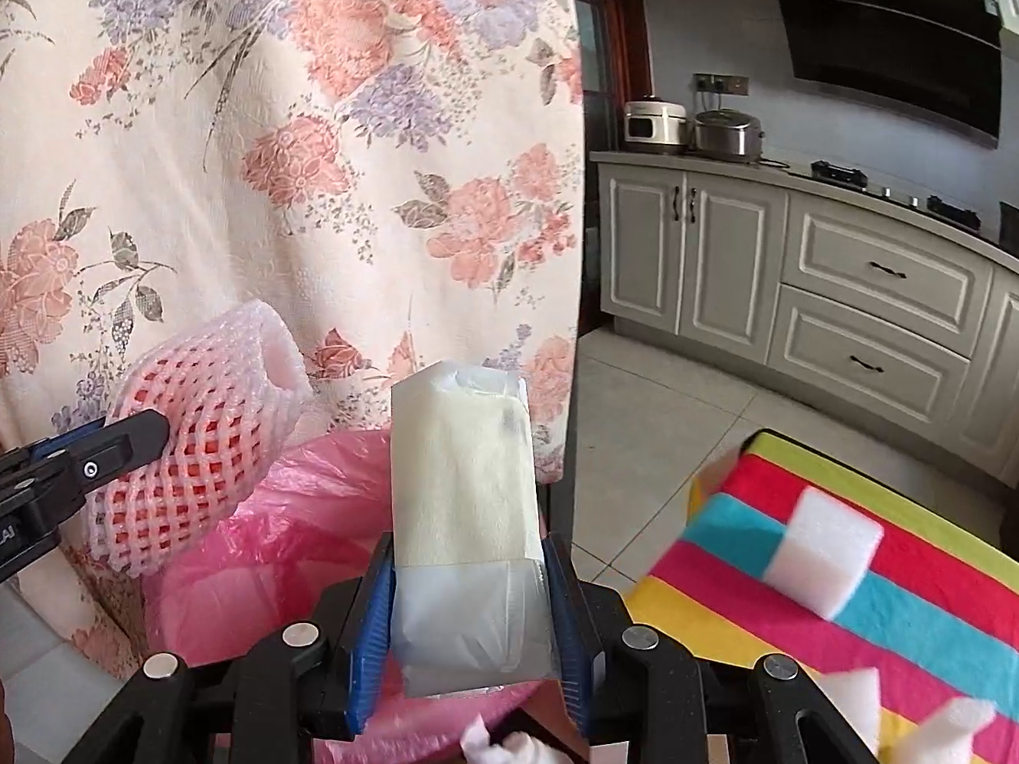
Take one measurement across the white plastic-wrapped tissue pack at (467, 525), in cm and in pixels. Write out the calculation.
Real size ≈ 3.5 cm
Opposite edges: (394, 534), (538, 517)
Size in the image = sqrt((538 - 394)^2 + (534 - 517)^2) = 145 px
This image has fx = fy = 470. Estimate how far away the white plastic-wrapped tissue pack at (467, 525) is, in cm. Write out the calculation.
Depth = focal length * real size / size in the image = 470 * 3.5 / 145 = 11.3 cm
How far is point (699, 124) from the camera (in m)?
1.35
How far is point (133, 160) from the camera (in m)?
0.22
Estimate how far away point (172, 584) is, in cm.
24.2
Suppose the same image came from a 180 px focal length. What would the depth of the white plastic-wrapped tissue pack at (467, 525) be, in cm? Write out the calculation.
Depth = focal length * real size / size in the image = 180 * 3.5 / 145 = 4.3 cm
